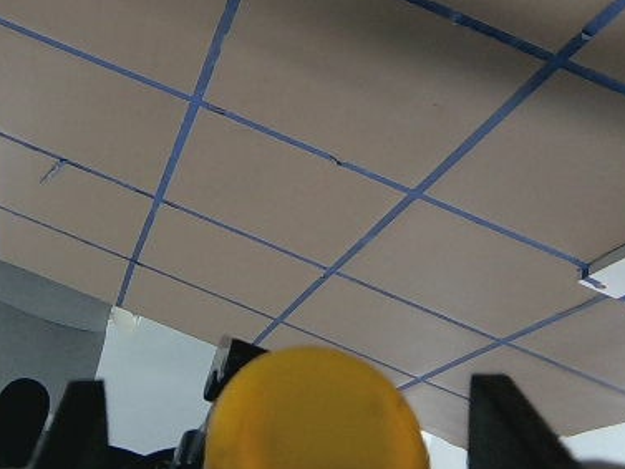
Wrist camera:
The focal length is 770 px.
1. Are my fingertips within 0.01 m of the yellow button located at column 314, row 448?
no
